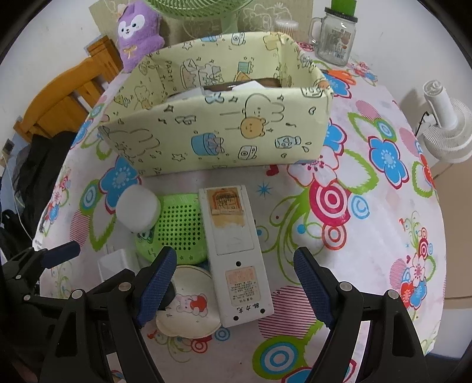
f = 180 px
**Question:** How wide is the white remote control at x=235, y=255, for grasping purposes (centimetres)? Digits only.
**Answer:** 4.3

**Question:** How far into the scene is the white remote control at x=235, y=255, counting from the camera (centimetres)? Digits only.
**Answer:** 14.1

